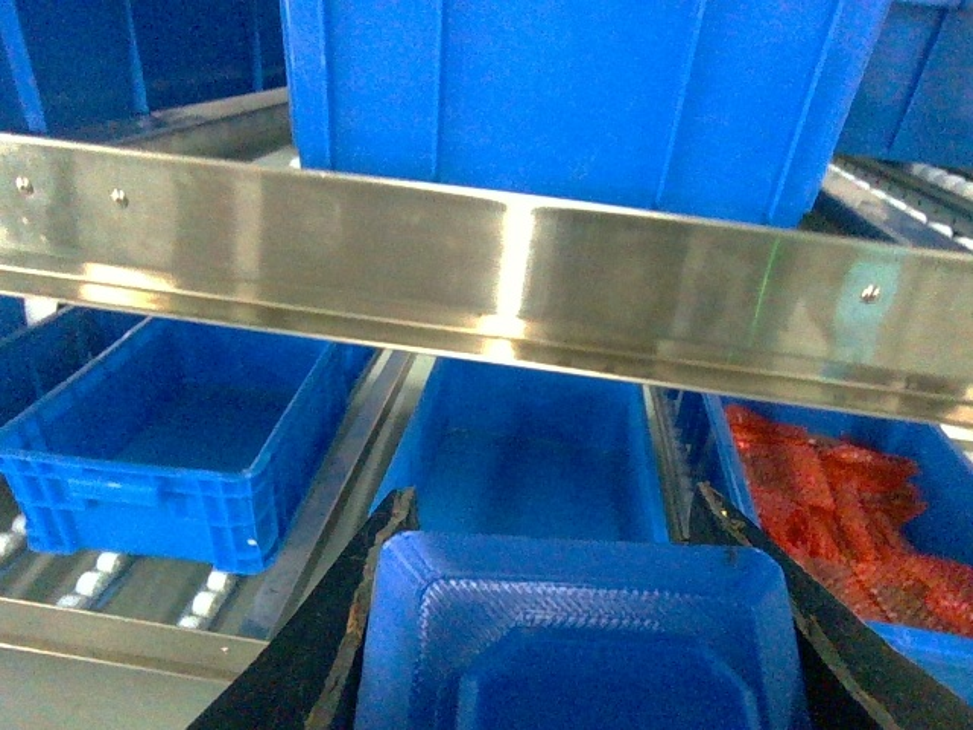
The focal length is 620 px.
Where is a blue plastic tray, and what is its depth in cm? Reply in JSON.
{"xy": [497, 631], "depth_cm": 6.1}
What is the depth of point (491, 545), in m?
0.066
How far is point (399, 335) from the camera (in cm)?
35.2
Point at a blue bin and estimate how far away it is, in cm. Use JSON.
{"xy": [940, 531], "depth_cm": 85.1}
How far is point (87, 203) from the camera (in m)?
0.341
